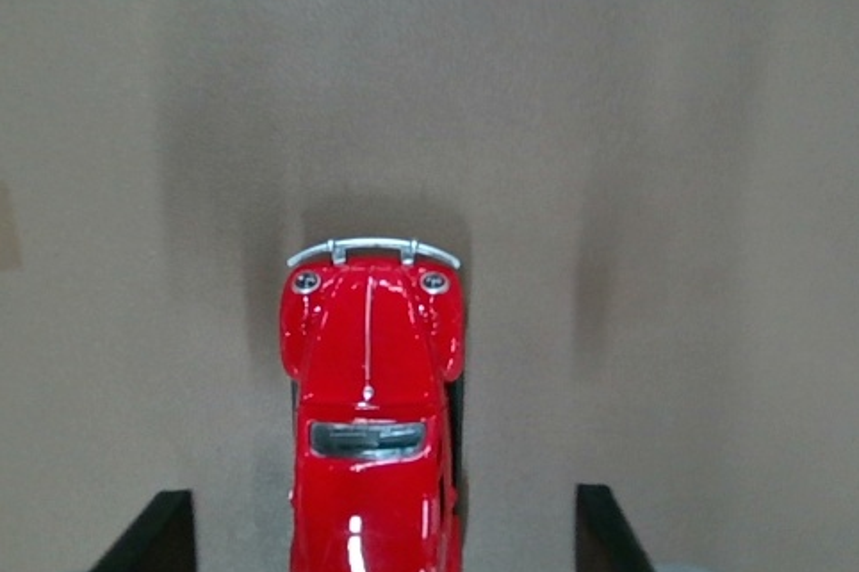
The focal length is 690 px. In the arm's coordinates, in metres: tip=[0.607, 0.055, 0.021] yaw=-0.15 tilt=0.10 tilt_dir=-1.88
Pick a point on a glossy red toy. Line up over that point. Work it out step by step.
Glossy red toy: pixel (373, 312)
Going straight down, the gripper lands at: (388, 505)
Gap right in the picture ≈ -0.002 m
Gap up in the picture ≈ 0.050 m
Picture right, in the arm's axes = (cos(yaw), sin(yaw)) = (cos(-0.15), sin(-0.15)) = (0.989, -0.149)
Picture up, in the arm's axes = (-sin(yaw), cos(yaw)) = (0.149, 0.989)
Move = gap right × picture right + gap up × picture up = -0.002 × (0.989, -0.149) + 0.050 × (0.149, 0.989) = (0.005, 0.050) m
Target = tip + move = (0.607, 0.055) + (0.005, 0.050) = (0.612, 0.105) m
Length of the move = √(0.005² + 0.050²) = 0.050 m
Lined up before moving (within 0.02 m)? 0.050 ≥ 0.02, so no
